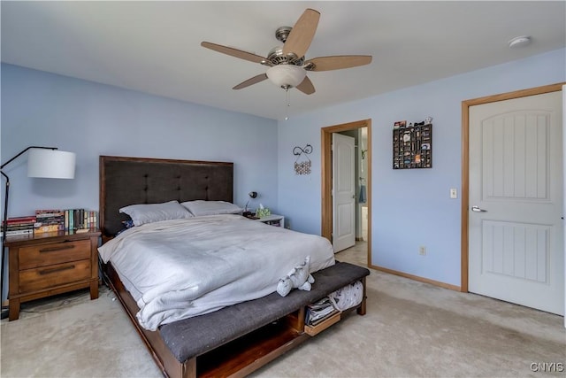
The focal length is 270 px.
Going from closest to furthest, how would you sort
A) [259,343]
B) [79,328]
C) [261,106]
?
[259,343], [79,328], [261,106]

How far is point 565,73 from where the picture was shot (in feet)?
7.66

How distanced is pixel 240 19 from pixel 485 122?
262 cm

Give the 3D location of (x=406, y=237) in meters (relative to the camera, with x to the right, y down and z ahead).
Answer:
(1.57, 0.62, 3.41)

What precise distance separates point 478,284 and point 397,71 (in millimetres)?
2431

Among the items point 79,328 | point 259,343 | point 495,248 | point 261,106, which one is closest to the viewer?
point 259,343

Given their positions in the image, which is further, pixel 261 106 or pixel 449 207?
pixel 261 106

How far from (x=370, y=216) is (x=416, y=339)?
1891mm

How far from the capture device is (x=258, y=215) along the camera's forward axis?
4.34 meters

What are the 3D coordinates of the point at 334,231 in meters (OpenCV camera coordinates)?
(0.87, 0.72, 4.52)

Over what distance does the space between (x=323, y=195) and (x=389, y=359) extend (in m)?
2.73

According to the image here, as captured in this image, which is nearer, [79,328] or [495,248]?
[79,328]

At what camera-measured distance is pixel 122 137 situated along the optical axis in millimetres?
3283

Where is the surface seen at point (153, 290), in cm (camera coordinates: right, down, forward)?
(-77, 60, 159)

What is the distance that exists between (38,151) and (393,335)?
3.50 m

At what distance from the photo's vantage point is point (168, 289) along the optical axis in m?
1.58

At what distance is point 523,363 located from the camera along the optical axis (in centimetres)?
180

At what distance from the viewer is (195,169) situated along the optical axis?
12.5 feet

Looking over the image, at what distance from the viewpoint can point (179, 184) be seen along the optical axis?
3670mm

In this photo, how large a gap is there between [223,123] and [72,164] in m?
2.12

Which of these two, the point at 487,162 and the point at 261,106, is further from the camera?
the point at 261,106

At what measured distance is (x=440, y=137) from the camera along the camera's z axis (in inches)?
121

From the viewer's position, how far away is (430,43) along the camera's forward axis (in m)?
2.25
